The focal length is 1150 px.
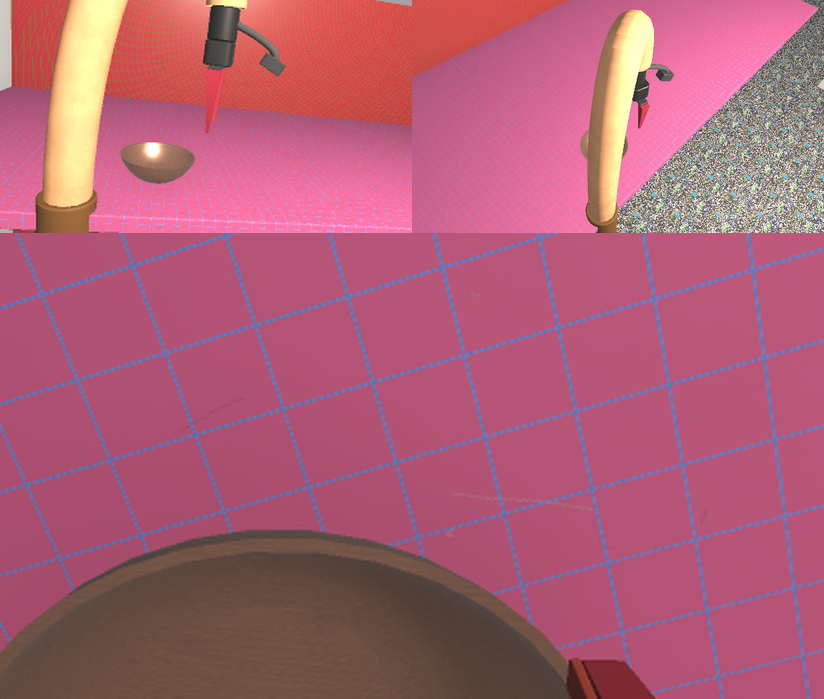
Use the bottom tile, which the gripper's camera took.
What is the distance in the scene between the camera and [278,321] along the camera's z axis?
0.821 ft

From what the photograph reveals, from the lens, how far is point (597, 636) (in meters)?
0.30

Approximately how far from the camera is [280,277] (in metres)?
0.25

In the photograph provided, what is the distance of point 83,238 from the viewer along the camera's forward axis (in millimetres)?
236

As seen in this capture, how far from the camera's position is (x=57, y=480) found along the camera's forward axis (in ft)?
0.85

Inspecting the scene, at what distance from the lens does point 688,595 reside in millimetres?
297

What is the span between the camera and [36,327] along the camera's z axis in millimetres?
243

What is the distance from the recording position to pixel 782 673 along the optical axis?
31.2 cm

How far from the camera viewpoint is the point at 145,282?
24.2cm
